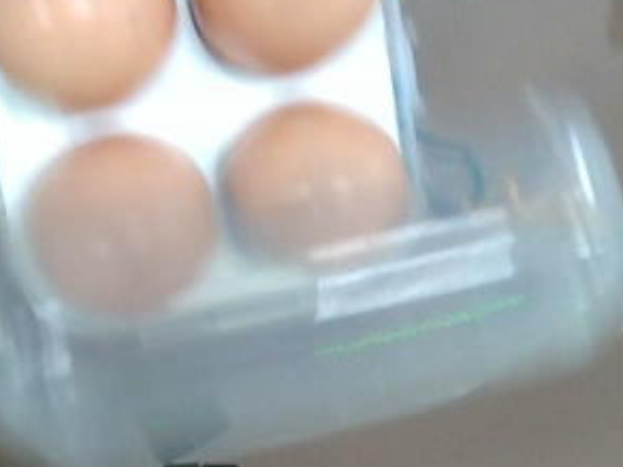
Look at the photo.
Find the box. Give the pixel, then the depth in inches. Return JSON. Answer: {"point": [199, 88], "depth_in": 7.5}
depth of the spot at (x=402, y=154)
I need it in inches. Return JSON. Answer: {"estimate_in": 8.3}
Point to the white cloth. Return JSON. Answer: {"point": null}
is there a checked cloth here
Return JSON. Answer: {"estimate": false}
